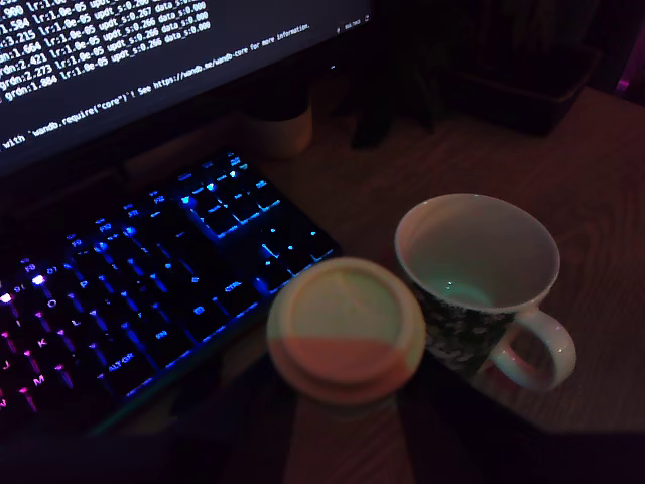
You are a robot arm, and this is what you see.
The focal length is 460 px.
Tell me how far it is between the pale round capsule seen at <347, 331> and the empty cup seen at <476, 272>.
A) 3.9 inches
B) 8.0 inches
C) 1.8 inches
B)
Quick check: how far is point <523, 125> from the lit keyboard seen at <152, 282>?
A) 23.8 inches
B) 61.0 inches
C) 14.9 inches
D) 38.1 inches
C)
Relative to the camera, is the lit keyboard seen at <152, 282> nearer than the pale round capsule seen at <347, 331>?
A) Yes
B) No
B)
farther from camera: point <453, 397> or the empty cup seen at <476, 272>?
A) the empty cup seen at <476, 272>
B) point <453, 397>
A)
